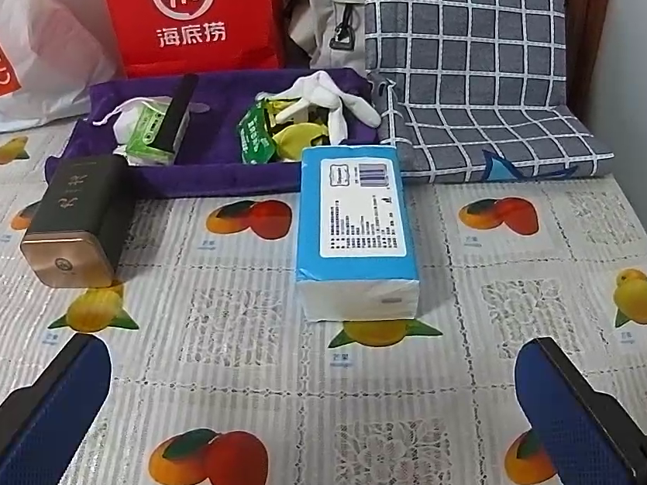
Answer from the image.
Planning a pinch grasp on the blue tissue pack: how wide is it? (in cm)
about 8.8 cm
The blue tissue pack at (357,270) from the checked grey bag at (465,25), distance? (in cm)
about 36.2 cm
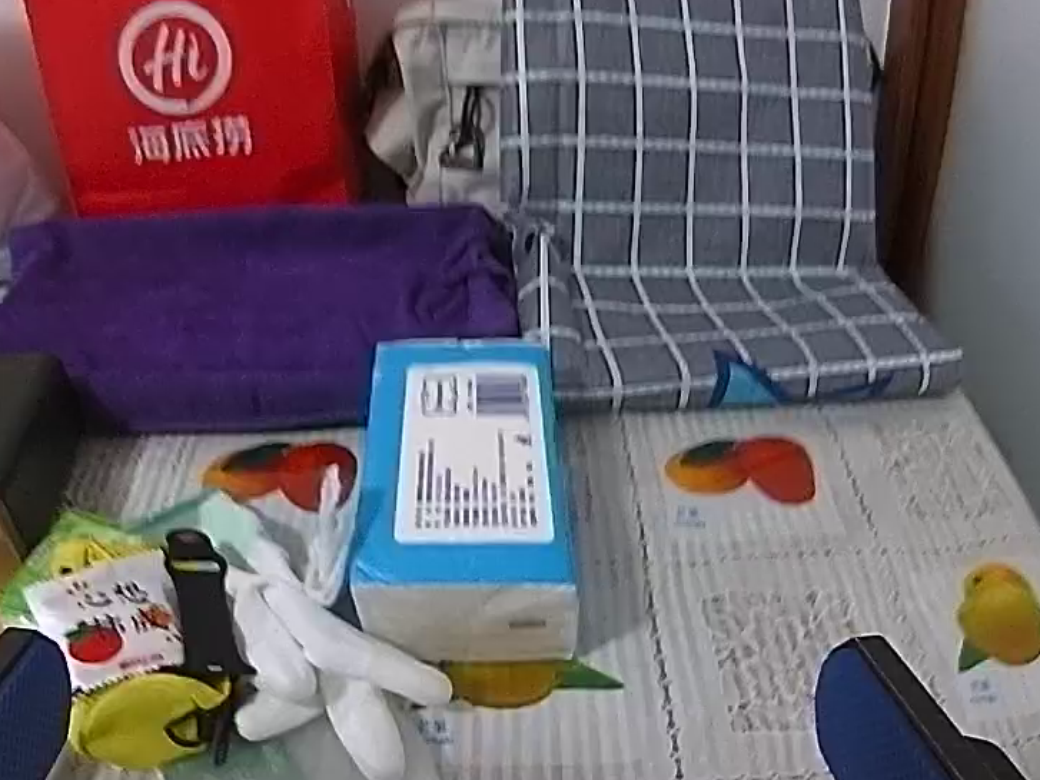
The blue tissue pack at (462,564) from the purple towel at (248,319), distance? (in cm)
about 29.5 cm
